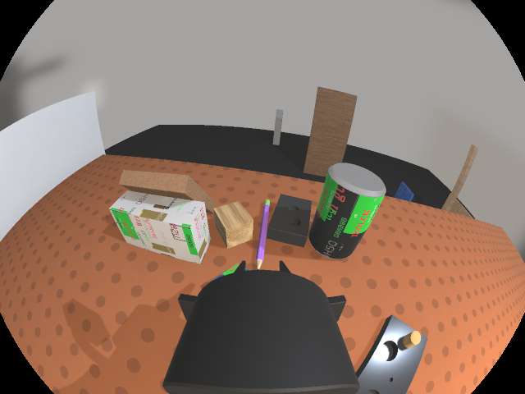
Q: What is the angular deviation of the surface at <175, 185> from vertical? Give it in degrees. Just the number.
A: 50
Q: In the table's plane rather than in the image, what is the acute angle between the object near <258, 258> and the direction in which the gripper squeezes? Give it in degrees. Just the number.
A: 85
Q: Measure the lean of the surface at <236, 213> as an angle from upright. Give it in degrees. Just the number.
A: 90
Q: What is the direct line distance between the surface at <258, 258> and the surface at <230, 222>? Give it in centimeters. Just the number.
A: 6
